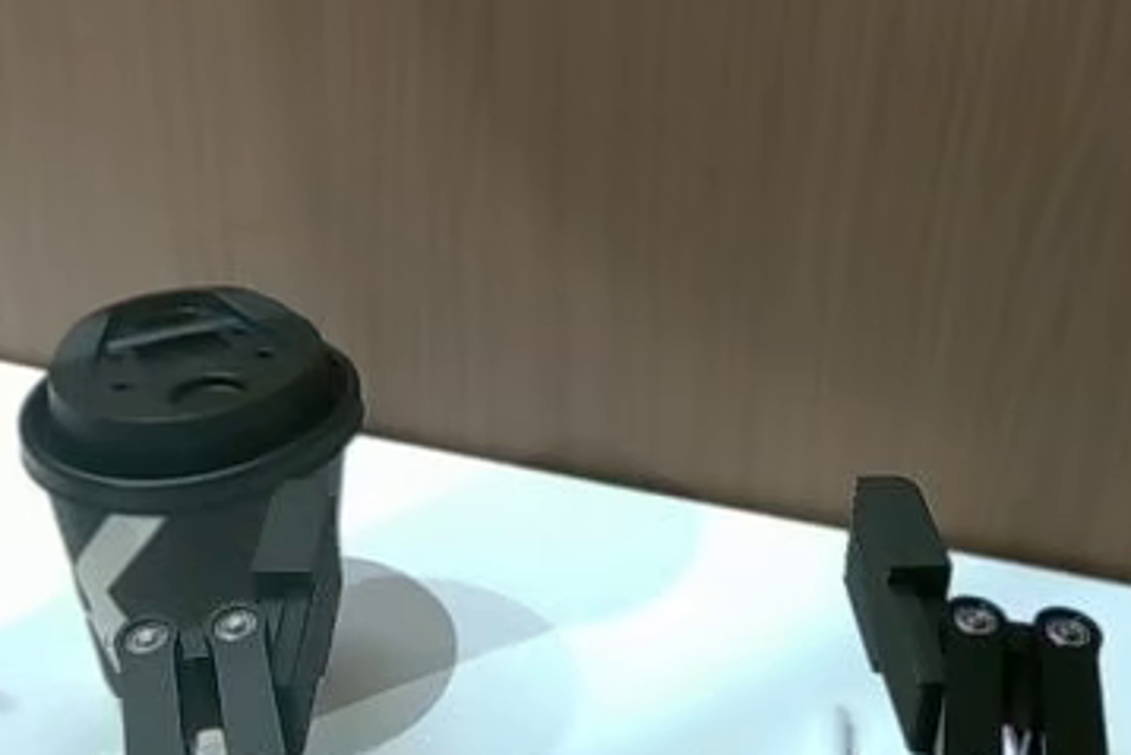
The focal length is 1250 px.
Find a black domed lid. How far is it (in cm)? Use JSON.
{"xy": [178, 383], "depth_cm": 31.9}
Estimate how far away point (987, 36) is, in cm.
37.0
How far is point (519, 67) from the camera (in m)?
0.424
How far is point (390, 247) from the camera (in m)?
0.467
